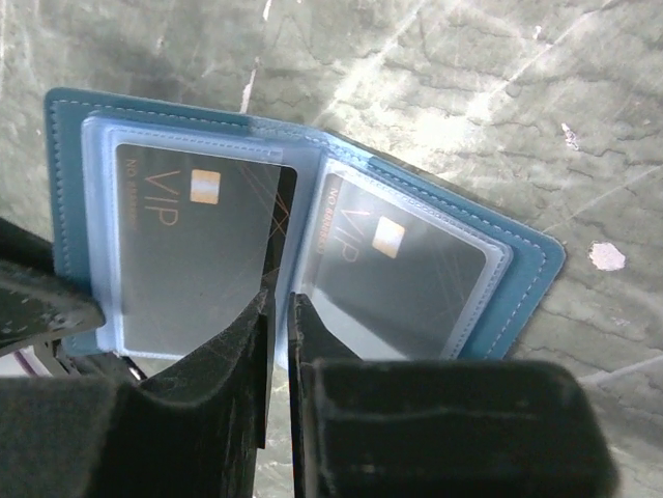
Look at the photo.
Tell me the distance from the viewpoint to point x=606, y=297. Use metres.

0.115 metres

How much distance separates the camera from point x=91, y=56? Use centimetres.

19.7 centimetres

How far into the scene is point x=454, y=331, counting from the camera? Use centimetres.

13.4 centimetres

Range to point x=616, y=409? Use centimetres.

12.4 centimetres

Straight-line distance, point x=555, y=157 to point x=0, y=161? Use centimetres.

34.8 centimetres

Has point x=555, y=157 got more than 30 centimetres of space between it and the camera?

No

